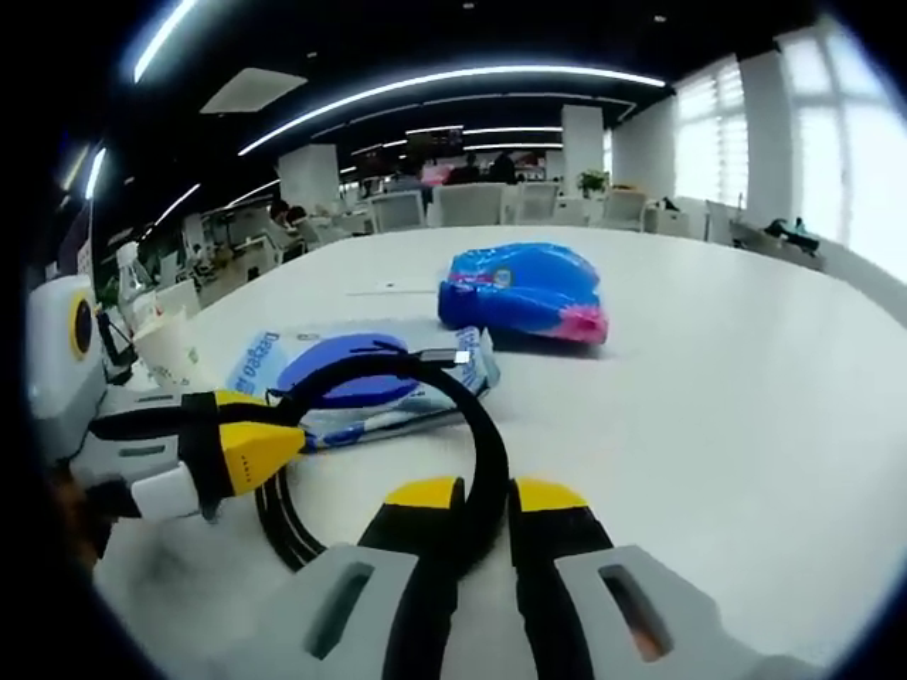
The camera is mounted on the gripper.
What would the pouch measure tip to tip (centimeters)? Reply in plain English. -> close to 12.6 centimetres
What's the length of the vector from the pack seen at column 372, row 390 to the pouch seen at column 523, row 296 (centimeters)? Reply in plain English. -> About 13.0 centimetres.
